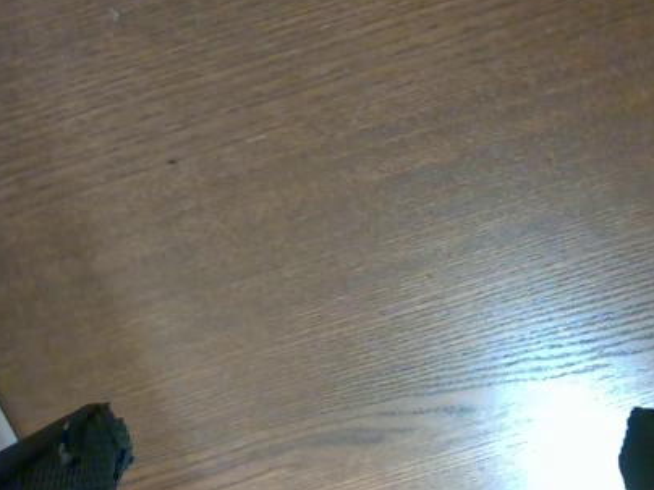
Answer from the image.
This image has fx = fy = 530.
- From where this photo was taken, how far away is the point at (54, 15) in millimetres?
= 235
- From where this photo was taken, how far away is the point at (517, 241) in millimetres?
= 257
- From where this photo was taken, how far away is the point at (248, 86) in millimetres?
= 241
